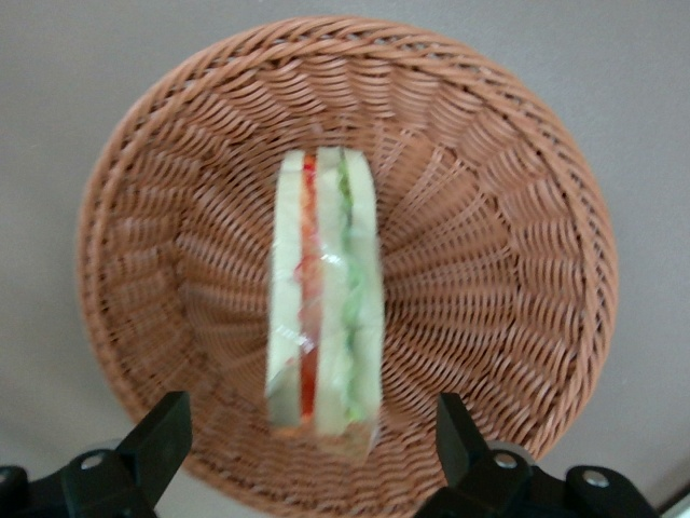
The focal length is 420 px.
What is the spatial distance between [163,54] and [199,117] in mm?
65

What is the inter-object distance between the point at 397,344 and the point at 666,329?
17.1 centimetres

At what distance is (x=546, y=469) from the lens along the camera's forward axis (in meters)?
0.303

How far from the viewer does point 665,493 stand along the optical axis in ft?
0.977

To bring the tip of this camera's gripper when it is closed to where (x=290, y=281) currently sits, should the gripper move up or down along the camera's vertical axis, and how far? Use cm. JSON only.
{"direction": "up", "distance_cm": 4.5}

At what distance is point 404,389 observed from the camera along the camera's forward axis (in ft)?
0.938

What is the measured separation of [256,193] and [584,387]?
0.716 ft

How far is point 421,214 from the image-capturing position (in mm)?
252

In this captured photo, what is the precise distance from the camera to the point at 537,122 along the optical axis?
19.5cm

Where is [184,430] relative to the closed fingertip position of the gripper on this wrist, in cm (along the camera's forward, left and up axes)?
(-1.9, 4.5, -0.5)

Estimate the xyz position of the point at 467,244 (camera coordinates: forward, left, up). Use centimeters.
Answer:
(25.2, -7.2, 1.2)

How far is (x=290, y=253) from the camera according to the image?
7.57 inches

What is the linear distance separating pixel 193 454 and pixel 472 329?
19.7 centimetres

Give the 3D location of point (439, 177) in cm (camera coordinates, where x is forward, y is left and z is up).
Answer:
(24.4, -5.3, 5.1)

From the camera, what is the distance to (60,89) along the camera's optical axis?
0.867 ft

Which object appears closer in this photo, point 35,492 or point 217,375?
point 35,492

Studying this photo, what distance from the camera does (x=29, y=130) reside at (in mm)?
275

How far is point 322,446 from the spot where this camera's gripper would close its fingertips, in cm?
2.5

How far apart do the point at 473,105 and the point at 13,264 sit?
1.096 feet

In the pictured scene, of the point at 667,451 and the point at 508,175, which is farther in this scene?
the point at 667,451

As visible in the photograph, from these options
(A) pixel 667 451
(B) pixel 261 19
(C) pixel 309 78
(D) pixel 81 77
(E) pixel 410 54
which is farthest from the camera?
(A) pixel 667 451

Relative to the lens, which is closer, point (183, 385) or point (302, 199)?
point (302, 199)

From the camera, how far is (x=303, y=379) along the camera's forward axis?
6.43 inches

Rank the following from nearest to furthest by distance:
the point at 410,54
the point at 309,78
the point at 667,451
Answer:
the point at 410,54, the point at 309,78, the point at 667,451

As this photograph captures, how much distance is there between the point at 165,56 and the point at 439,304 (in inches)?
8.93

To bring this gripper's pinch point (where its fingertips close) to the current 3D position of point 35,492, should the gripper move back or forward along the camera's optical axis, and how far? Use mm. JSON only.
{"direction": "back", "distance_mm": 63}

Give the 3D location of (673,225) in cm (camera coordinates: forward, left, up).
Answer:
(24.4, -19.1, 2.3)
